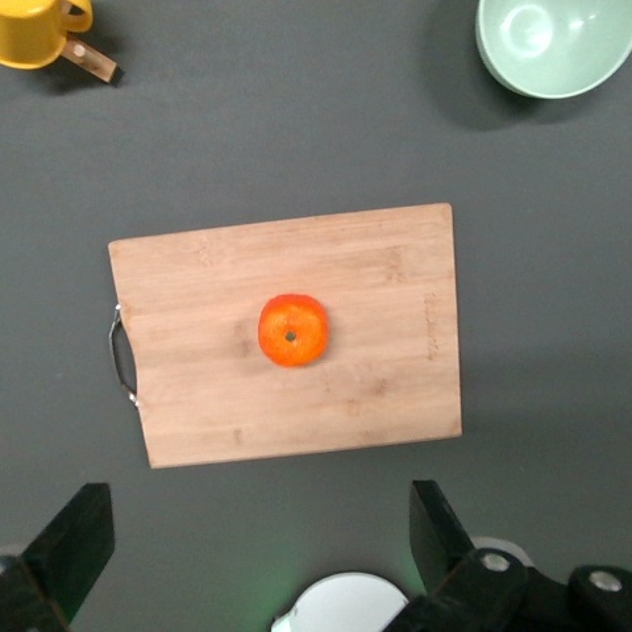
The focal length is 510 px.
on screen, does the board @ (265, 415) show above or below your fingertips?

above

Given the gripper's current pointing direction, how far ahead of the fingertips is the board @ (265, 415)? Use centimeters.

35.6 cm

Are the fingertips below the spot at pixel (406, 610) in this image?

no

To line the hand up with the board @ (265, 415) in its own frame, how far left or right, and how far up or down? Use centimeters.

left 2.1 cm; down 6.6 cm

